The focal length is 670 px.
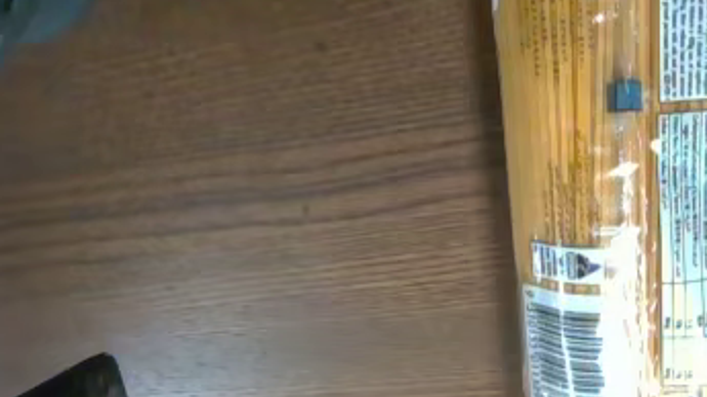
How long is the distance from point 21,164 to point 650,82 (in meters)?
0.243

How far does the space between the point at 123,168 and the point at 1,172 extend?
0.191ft

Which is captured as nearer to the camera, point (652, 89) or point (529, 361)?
point (652, 89)

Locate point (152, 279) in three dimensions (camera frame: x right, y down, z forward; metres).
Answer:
(-0.078, 0.031, 0.282)

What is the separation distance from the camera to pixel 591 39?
6.46 inches

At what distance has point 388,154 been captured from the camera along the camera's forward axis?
0.757 feet

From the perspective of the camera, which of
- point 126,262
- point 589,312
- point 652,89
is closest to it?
point 652,89

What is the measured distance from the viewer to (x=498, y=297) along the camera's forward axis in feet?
0.762

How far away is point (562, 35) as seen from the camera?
0.550ft

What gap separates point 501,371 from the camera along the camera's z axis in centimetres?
24.1

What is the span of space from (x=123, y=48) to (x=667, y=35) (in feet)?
0.624

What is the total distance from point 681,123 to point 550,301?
64 millimetres

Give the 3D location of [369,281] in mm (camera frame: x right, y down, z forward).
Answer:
(7, 30, 248)

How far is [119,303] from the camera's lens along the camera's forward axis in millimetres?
292

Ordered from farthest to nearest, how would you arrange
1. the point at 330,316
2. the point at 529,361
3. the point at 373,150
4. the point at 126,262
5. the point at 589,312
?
the point at 126,262 > the point at 330,316 > the point at 373,150 > the point at 529,361 > the point at 589,312

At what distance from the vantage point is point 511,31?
7.05 inches

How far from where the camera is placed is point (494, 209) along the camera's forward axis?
0.732 ft

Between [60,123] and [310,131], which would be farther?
[60,123]

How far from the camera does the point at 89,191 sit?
0.919ft

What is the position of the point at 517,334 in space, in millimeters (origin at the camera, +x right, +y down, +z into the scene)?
(59, 48, 234)

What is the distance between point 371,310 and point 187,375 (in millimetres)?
89

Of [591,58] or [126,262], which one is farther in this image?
[126,262]

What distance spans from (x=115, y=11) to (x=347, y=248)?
120 millimetres
